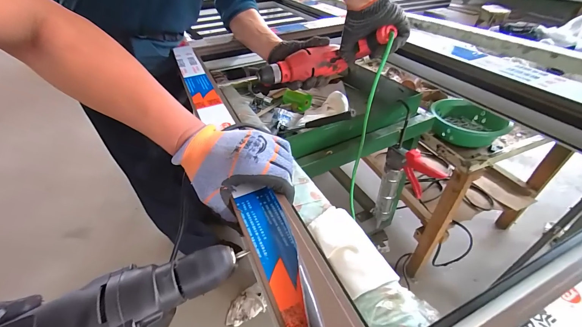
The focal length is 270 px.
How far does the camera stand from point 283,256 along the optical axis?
0.777ft

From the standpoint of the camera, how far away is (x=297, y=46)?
0.59 metres

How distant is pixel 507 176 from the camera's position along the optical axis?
116.6cm

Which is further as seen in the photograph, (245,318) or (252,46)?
(245,318)

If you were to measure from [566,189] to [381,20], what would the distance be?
1806 mm

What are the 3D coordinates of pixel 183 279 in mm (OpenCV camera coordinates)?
(-94, 101, 232)

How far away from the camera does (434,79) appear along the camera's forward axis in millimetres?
646

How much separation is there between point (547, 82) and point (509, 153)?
36.5 cm

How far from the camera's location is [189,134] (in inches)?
12.19

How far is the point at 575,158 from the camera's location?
1.59 meters

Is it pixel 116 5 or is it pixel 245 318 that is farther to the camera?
pixel 245 318

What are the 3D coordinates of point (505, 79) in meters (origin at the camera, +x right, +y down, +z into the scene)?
(0.418, -0.163, 0.521)

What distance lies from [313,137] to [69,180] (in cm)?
236.8

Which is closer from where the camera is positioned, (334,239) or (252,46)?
(334,239)

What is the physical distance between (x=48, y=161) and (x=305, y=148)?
8.017ft

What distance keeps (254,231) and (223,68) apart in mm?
638

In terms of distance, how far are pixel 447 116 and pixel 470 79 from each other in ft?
1.28

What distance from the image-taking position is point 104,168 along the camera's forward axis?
2.21 meters

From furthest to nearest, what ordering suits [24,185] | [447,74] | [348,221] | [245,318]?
1. [24,185]
2. [245,318]
3. [447,74]
4. [348,221]

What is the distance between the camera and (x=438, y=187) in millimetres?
1191

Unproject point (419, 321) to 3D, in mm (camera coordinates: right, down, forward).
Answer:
(122, 150, 254)

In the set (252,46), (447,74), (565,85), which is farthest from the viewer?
(252,46)

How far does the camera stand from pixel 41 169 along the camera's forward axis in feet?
6.87
